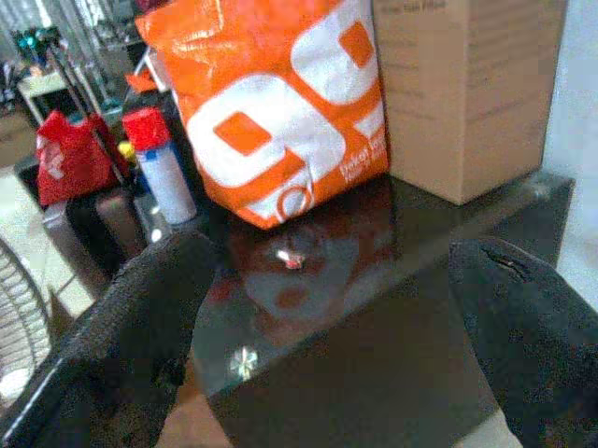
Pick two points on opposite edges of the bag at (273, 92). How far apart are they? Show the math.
Physical size ≈ 27.9 cm
Opposite edges: (187, 129), (375, 50)
Size in pixels = sqrt((375 - 187)^2 + (129 - 50)^2) = 204 px
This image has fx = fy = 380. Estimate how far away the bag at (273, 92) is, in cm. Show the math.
Distance = focal length * physical size / size in pixels = 380 * 27.9 / 204 = 52.0 cm
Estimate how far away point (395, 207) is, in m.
0.569
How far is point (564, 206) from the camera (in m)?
0.565
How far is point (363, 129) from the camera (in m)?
0.565
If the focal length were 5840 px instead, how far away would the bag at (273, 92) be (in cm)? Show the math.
Distance = focal length * physical size / size in pixels = 5840 * 27.9 / 204 = 798.7 cm
